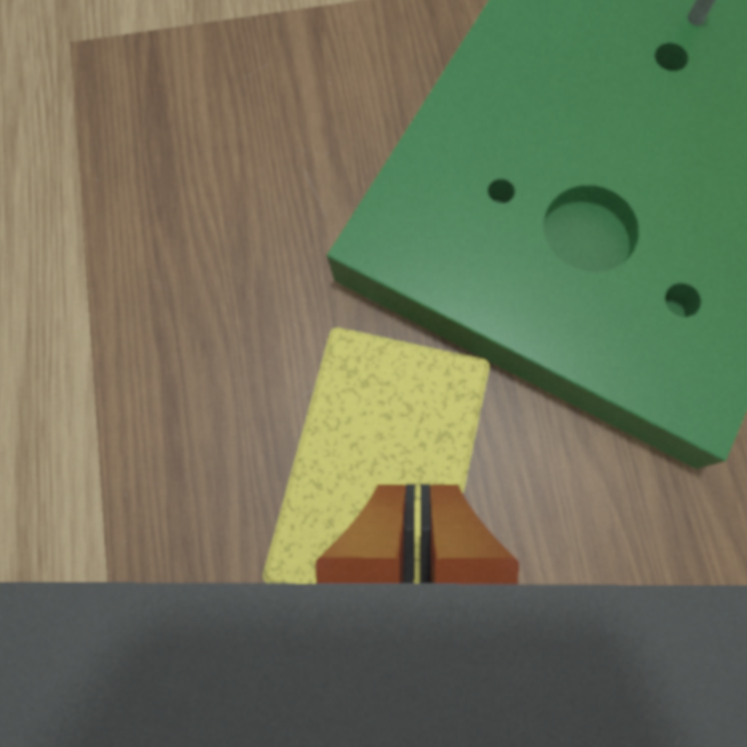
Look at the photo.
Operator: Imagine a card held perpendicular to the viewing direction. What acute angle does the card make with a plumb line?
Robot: 75 degrees
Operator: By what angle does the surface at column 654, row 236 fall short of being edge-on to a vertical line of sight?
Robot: 90 degrees
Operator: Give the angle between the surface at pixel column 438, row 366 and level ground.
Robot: 0 degrees
